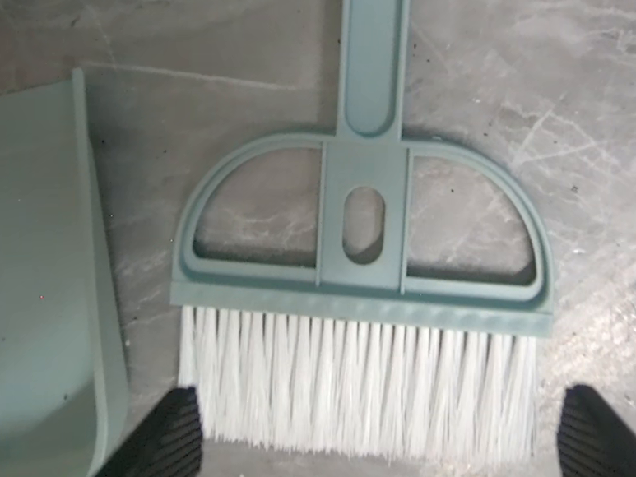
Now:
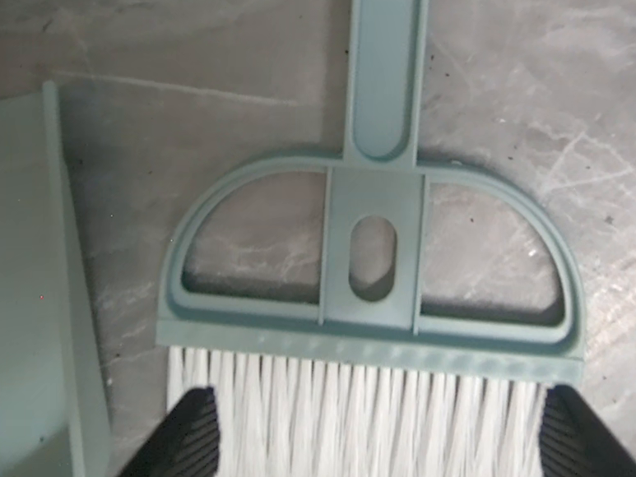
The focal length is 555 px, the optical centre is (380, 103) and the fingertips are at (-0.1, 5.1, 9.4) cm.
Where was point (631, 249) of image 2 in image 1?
[595, 215]
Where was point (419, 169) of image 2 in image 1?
[403, 144]
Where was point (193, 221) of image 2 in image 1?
[203, 194]
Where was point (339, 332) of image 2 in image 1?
[334, 292]
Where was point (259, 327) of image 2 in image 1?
[262, 288]
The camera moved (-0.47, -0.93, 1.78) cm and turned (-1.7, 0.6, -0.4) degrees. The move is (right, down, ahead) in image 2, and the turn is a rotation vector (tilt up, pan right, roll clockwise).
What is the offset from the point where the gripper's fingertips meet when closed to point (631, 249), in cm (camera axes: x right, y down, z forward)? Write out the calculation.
In image 1: (595, 215)
Lens distortion: small
Corrected for the turn = (595, 215) rotated by (1.7, -0.6, 0.4) degrees = (586, 199)
Disparity in y = 199 - 249 = -50 px
Pixels from centre = 199 - 103 = 96 px
Depth = (focal length · move down - pixels from centre · move ahead) / disparity = (555 · (-0.93) - 96 · 1.78) / (-50) = (-516.15 - 170.88) / (-50) = -687.03 / (-50) = 13.7 cm
Right of the camera ≈ 6.2 cm
Down from the camera ≈ 3.4 cm
From the fingertips = (right, down, depth) - fingertips = (6.2, 3.4, 13.7) - (-0.1, 5.1, 9.4) = (6.3, -1.7, 4.3) cm
Between the fingers? no
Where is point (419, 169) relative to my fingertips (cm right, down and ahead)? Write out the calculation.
In image 1: (403, 144)
Lens distortion: small
Corrected for the turn = (403, 144) rotated by (1.7, -0.6, 0.4) degrees = (397, 128)
Disparity in y = 128 - 169 = -41 px
Pixels from centre = 128 - 103 = 25 px
Depth = (focal length · move down - pixels from centre · move ahead) / disparity = (555 · (-0.93) - 25 · 1.78) / (-41) = (-516.15 - 44.5) / (-41) = -560.65 / (-41) = 13.7 cm
Right of the camera = (x - centre x) · depth / focal length = (419 - 380) · 13.7 / 555 = 1.0 cm
Down from the camera = (y - centre y) · depth / focal length = (169 - 103) · 13.7 / 555 = 1.6 cm
From the fingertips = (right, down, depth) - fingertips = (1.0, 1.6, 13.7) - (-0.1, 5.1, 9.4) = (1.1, -3.5, 4.3) cm
Between the fingers? no
